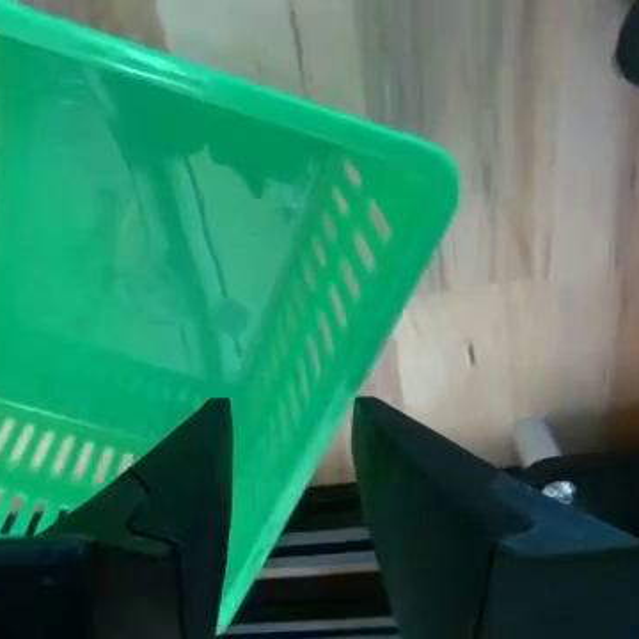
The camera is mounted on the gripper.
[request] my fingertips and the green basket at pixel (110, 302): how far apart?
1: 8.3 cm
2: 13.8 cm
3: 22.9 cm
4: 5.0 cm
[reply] 1
